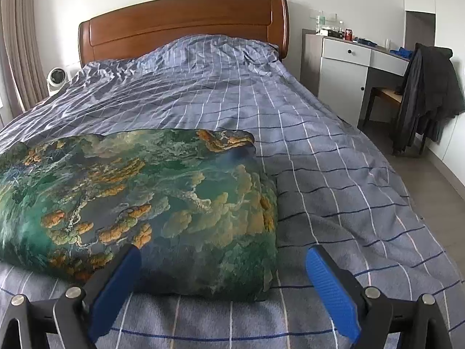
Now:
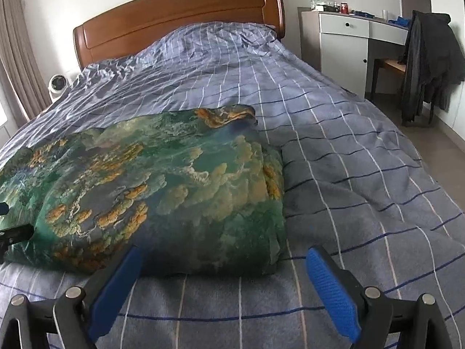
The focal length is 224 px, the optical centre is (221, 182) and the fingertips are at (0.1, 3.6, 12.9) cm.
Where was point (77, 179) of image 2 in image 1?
[77, 187]
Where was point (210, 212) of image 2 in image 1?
[212, 240]
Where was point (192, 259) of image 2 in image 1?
[191, 281]
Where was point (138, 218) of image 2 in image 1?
[142, 238]
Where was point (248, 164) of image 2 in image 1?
[248, 196]
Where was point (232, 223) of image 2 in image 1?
[232, 252]
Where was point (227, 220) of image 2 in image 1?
[227, 248]
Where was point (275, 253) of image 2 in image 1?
[268, 281]
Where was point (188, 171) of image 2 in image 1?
[191, 196]
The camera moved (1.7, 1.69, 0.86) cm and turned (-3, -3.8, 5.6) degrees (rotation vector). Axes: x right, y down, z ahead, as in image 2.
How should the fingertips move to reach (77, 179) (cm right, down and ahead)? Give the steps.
Same point in image 1: (77, 187)
Lens distortion: large, but it mostly cancels out here
Corrected for the turn = (77, 187) rotated by (3, 3.8, -5.6) degrees = (98, 188)
Parallax in x = 98 − 77 = 21 px
Pixels from centre = 98 − 221 = -123 px
Depth = (focal length × move right − pixels from centre × move ahead) / parallax = (224 × 1.7 − (-123) × 0.86) / 21 = (380.8 − (-105.78)) / 21 = 486.58 / 21 = 23.2 cm
Right of the camera ≈ -17.4 cm
Down from the camera ≈ -0.3 cm
From the fingertips = (right, down, depth) − fingertips = (-17.4, -0.3, 23.2) − (0.1, 3.6, 12.9) = (-17.5, -3.9, 10.3) cm
Between the fingers? no
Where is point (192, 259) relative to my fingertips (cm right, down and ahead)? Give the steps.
Same point in image 1: (191, 281)
Lens distortion: small
Corrected for the turn = (191, 281) rotated by (3, 3.8, -5.6) degrees = (215, 268)
Parallax in x = 215 − 192 = 23 px
Pixels from centre = 215 − 221 = -6 px
Depth = (focal length × move right − pixels from centre × move ahead) / parallax = (224 × 1.7 − (-6) × 0.86) / 23 = (380.8 − (-5.16)) / 23 = 385.96 / 23 = 16.8 cm
Right of the camera ≈ -2.3 cm
Down from the camera ≈ 6.0 cm
From the fingertips = (right, down, depth) − fingertips = (-2.3, 6.0, 16.8) − (0.1, 3.6, 12.9) = (-2.4, 2.4, 3.9) cm
Between the fingers? no
